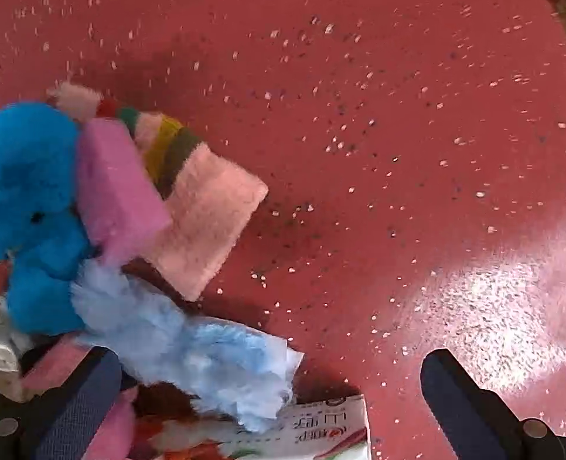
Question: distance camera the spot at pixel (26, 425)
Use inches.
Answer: 2.3 inches

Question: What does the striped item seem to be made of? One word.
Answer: Fabric

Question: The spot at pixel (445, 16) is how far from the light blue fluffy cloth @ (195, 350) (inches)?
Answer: 9.0 inches

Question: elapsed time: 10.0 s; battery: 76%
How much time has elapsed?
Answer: 10.0 s

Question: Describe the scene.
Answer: A cluster of colorful items, including a bright blue object, a pink block-like object, a striped knitted item and something pale blue and fluffy, sits on the left of a speckled red surface. A white package with red printing lies at the bottom. Two dark gripper fingers reach in from the bottom corners, and light glares off the surface on the right.

